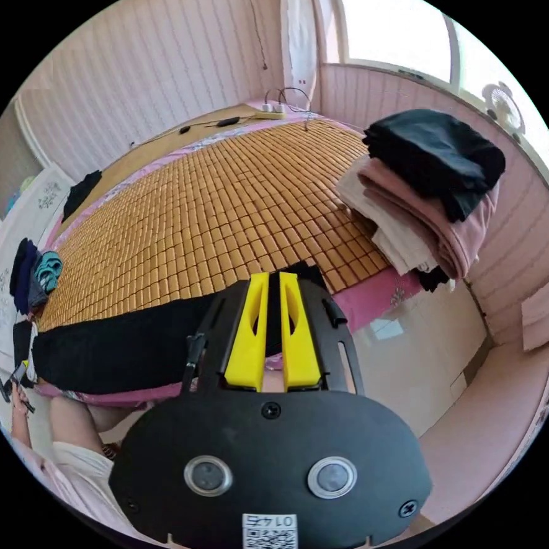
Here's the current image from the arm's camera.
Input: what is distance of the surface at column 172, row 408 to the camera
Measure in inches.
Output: 1.6 inches
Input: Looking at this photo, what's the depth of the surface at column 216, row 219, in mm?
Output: 411 millimeters
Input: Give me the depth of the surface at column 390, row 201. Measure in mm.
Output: 252 millimeters
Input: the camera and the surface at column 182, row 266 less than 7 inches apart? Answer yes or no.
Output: no
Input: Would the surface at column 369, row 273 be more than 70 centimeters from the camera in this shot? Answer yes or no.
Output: no
